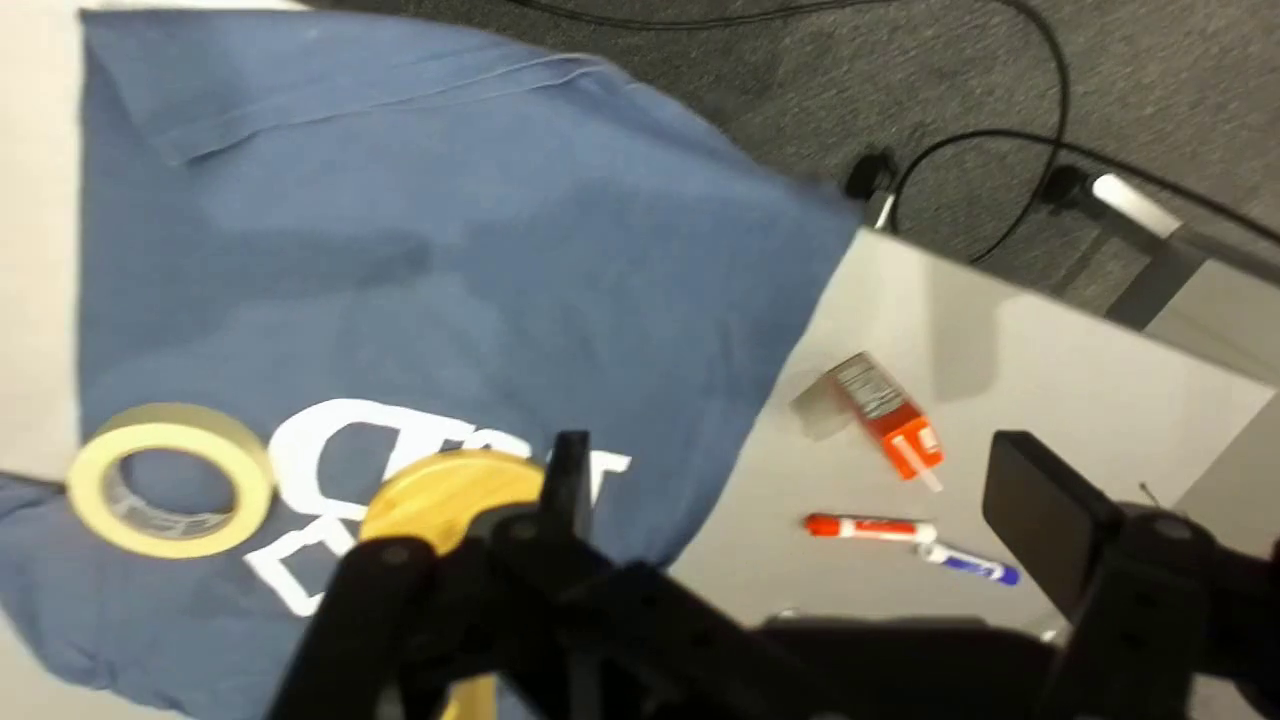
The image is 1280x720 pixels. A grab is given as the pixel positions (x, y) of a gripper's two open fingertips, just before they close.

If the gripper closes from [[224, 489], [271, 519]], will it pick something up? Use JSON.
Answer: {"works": true}

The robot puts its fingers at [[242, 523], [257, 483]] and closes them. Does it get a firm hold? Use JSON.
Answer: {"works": false, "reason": "too_narrow"}

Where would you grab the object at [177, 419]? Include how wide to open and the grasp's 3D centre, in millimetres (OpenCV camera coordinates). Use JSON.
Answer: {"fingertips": [[70, 435], [142, 461]], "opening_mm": 42, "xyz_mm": [-347, 57, 475]}

